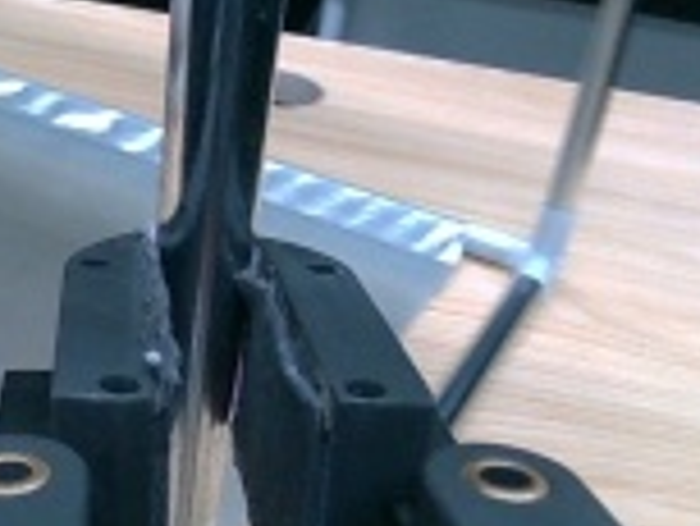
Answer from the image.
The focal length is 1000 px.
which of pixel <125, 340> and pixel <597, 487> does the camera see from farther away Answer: The more distant is pixel <597, 487>.
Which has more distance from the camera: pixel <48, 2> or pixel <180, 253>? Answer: My answer is pixel <48, 2>.
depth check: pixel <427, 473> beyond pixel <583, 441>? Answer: No
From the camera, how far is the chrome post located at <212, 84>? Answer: 8.8 cm.
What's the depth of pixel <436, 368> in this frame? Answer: Looks like 31.9 cm.
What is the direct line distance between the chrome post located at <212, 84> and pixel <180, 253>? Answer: I get 1.7 cm.
